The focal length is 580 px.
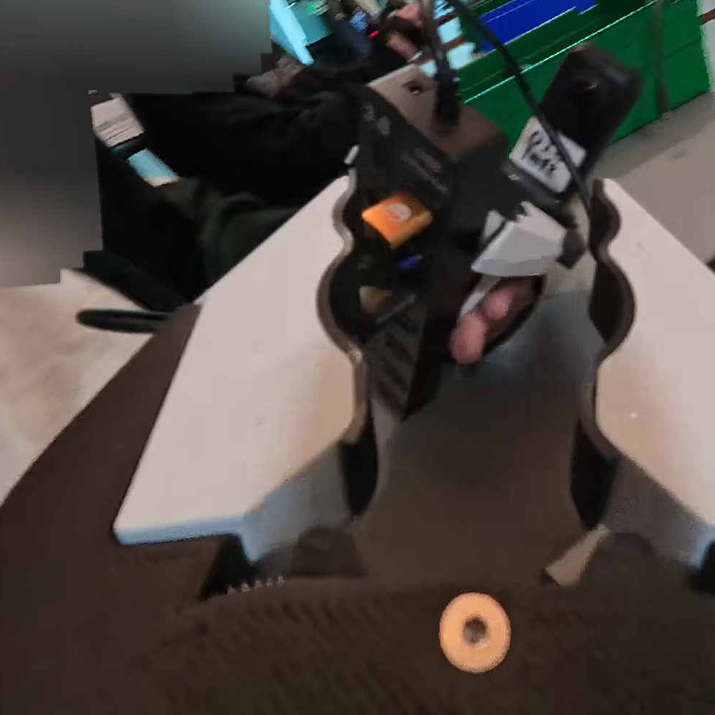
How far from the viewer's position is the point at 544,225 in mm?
241

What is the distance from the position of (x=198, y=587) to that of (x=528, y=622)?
0.105 ft

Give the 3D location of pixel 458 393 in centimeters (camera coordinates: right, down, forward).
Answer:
(6.1, 1.7, 33.5)

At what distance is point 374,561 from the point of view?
281 mm

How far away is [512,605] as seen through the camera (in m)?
0.056

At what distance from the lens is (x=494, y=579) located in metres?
0.236

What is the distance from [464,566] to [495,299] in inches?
4.14

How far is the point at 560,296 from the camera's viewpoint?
349 mm

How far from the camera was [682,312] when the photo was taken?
0.082 metres

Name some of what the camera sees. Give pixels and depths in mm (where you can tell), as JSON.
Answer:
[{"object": "green bin", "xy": [649, 53]}, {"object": "orange-tipped plug", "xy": [397, 218], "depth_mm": 169}]

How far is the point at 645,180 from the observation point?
1.309 ft

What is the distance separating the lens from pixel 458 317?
231 mm

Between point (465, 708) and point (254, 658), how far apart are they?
18mm

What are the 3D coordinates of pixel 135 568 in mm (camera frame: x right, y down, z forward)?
(-20, 19, 70)
